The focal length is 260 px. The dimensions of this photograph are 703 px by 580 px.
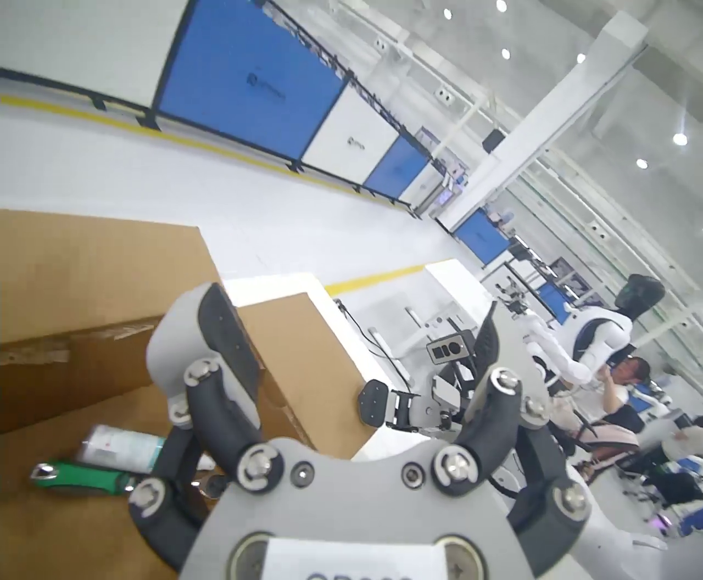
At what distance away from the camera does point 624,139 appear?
509.9 cm

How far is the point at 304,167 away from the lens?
10.526 feet

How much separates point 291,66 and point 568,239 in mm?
7260

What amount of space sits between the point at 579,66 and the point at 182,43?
6.360 m

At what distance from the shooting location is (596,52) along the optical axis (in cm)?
379.5

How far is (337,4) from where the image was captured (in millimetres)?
4194

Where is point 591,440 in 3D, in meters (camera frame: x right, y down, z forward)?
(1.589, 1.024, 1.655)

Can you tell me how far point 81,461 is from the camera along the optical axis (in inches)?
9.29

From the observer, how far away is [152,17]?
1379mm

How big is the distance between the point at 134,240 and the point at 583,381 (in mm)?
1784

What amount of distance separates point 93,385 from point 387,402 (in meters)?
0.337

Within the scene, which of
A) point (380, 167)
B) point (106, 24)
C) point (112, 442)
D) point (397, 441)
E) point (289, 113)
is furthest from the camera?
point (380, 167)

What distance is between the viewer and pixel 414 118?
19.127ft

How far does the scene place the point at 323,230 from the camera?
2.576 metres

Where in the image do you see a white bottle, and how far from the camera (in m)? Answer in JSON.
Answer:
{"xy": [117, 442], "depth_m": 0.257}

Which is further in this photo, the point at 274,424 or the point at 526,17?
the point at 526,17

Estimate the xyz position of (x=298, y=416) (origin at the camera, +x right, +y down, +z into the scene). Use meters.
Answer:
(-0.065, 0.140, 0.286)

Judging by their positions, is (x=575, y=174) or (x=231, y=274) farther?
(x=575, y=174)
